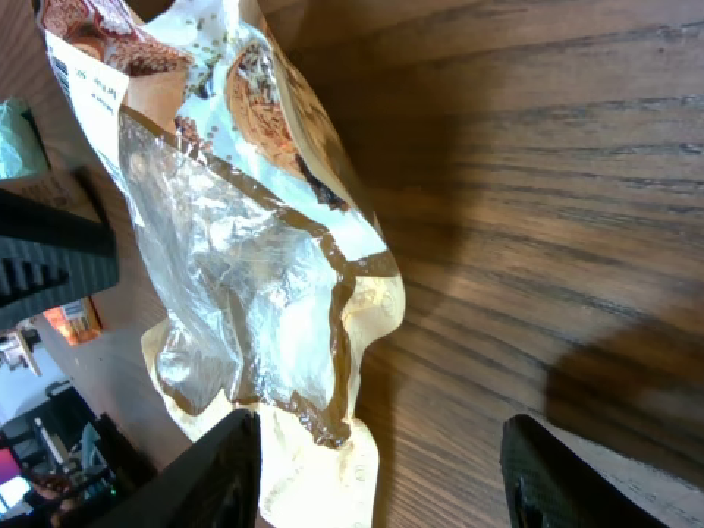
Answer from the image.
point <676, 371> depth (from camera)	7.3 cm.
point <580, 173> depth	7.4 cm.
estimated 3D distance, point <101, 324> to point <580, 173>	44.2 cm.
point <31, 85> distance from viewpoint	30.3 cm.
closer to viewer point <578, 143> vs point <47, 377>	Point <578, 143>.
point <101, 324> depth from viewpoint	43.1 cm.
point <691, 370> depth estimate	7.2 cm.
